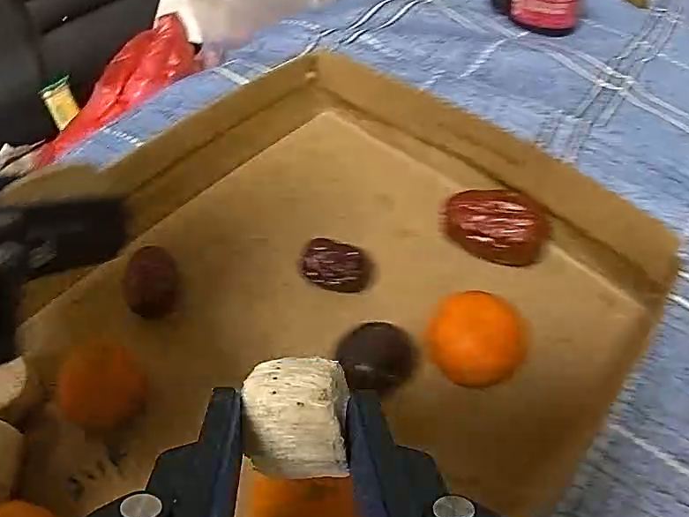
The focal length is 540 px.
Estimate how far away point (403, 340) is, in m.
0.178
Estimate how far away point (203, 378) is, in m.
0.197
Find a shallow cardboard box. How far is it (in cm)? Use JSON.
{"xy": [323, 146], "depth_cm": 27.3}
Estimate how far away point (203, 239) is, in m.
0.243
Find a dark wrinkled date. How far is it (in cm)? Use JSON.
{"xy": [333, 265], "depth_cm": 20.6}
